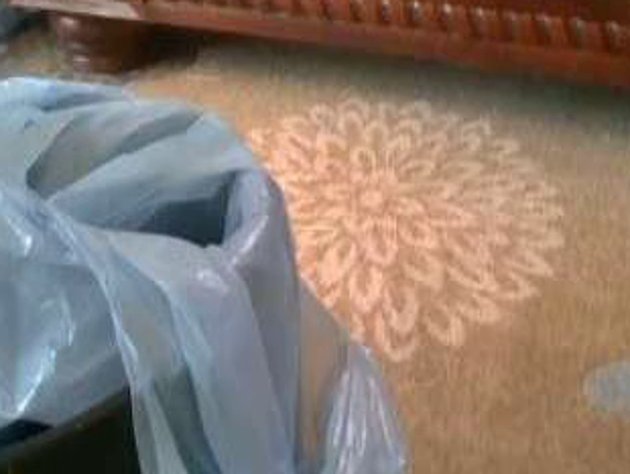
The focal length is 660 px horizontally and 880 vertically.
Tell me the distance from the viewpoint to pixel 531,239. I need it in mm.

Pixel 531,239 sits about 740 mm away.

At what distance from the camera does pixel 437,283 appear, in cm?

Somewhere near 69.6 cm.

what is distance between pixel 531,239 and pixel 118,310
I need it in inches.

About 24.0 in, straight-line.

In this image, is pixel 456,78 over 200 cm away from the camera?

No.

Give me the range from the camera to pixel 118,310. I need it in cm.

21.1 cm from the camera.

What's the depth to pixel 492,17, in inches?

Depth: 32.8 in.

